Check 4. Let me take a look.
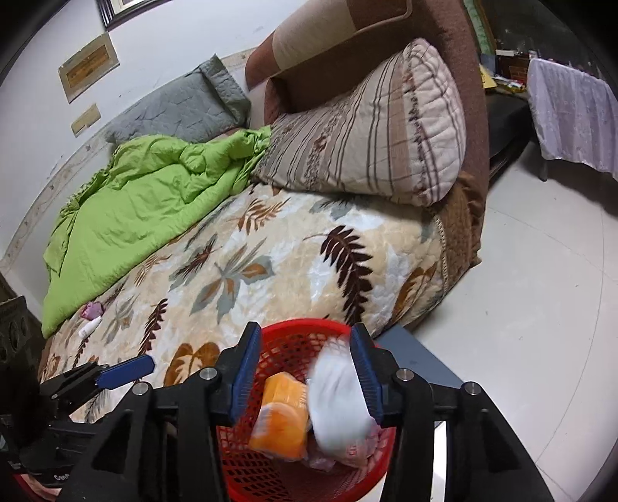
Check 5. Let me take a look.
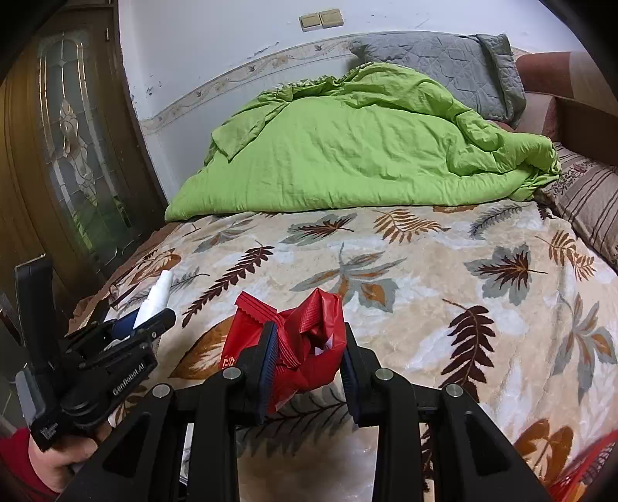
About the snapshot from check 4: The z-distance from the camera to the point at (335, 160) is 40.3 cm.
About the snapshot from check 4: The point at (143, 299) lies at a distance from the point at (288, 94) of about 87.7 cm.
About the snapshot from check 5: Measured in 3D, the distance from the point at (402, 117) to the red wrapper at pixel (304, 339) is 70.1 cm.
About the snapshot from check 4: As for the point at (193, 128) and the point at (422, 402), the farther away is the point at (193, 128).
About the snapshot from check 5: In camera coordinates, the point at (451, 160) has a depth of 50.3 cm.
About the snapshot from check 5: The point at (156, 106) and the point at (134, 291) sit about 110.7 cm from each other.
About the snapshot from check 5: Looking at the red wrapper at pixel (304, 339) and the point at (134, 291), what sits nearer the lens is the red wrapper at pixel (304, 339).
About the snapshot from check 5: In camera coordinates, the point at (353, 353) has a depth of 9.1 cm.
